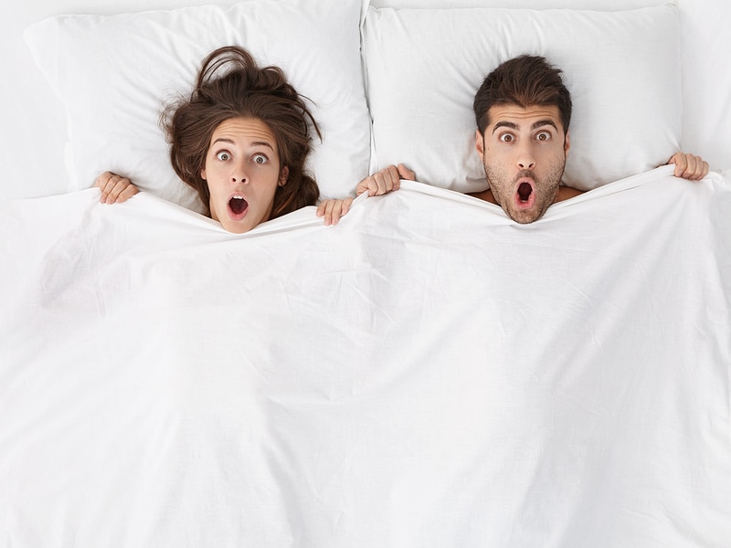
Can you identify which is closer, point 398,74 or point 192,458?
point 192,458

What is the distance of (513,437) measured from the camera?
1.81m

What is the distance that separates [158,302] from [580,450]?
1.36 m

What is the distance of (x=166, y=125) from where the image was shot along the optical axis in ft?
7.27

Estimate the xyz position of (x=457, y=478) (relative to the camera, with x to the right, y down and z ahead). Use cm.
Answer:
(26, 59, 183)

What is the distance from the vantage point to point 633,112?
2.23 m

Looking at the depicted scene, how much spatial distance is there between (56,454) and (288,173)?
1160mm

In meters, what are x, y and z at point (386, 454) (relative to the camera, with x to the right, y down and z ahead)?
(0.06, 0.54, 1.91)

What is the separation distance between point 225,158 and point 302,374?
2.55ft

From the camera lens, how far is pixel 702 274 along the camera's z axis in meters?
2.07

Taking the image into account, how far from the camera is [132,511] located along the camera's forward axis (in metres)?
1.85

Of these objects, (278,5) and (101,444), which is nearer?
(101,444)

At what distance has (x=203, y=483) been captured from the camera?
1817mm

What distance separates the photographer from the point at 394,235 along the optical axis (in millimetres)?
2100

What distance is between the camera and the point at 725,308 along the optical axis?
6.71ft

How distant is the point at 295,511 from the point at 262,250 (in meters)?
0.82

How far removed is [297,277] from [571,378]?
0.91 m

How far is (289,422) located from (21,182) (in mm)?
1344

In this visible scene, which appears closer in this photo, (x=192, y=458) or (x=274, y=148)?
(x=192, y=458)

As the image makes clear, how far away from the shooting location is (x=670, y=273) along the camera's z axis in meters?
2.06

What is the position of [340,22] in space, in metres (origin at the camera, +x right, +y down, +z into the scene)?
(-0.09, -0.89, 2.24)
